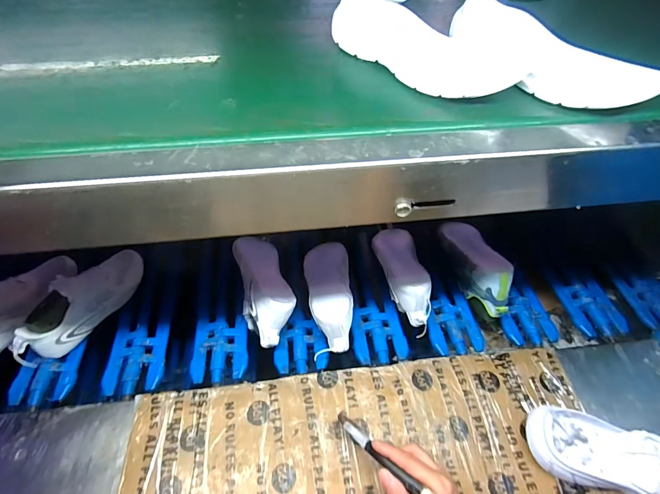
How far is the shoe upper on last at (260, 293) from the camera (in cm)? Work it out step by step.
Edges: (256, 237), (275, 346)
Real size ~ 20.0 cm
Apparent size = sqrt((275 - 256)**2 + (346 - 237)**2) = 111 px
Focal length ~ 360 px
Depth = focal length * real size / apparent size = 360 * 20.0 / 111 = 64.9 cm
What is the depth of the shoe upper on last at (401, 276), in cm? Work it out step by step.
Edges: (383, 230), (424, 334)
Real size ~ 21.2 cm
Apparent size = sqrt((424 - 383)**2 + (334 - 230)**2) = 112 px
Depth = focal length * real size / apparent size = 360 * 21.2 / 112 = 68.1 cm
